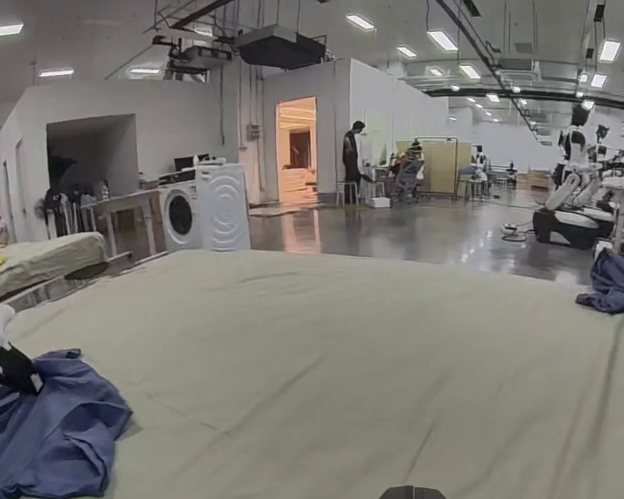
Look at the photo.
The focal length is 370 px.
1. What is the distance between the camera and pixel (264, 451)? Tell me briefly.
About 1.1 ft.
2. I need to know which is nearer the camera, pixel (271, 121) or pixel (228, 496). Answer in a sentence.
That would be pixel (228, 496).
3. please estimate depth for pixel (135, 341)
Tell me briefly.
About 2.2 ft from the camera.
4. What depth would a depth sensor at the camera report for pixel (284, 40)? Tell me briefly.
Close to 21.3 ft.
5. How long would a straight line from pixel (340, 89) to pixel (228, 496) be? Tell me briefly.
Roughly 24.6 ft.
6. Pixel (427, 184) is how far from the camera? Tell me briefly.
22.9 ft, roughly.
